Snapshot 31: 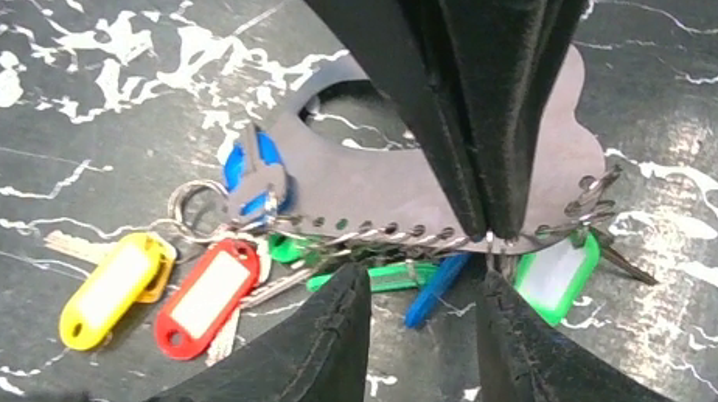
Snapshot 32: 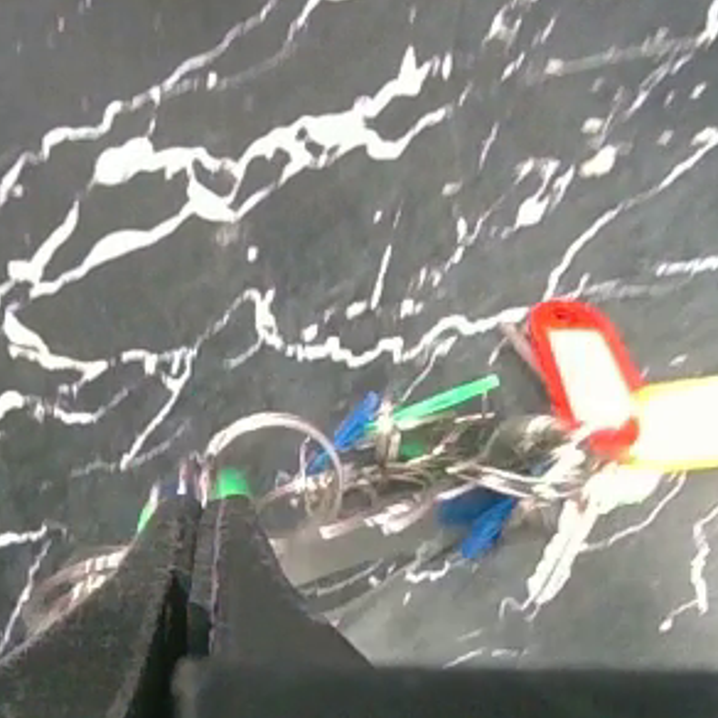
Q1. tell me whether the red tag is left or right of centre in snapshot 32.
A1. right

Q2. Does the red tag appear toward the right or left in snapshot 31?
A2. left

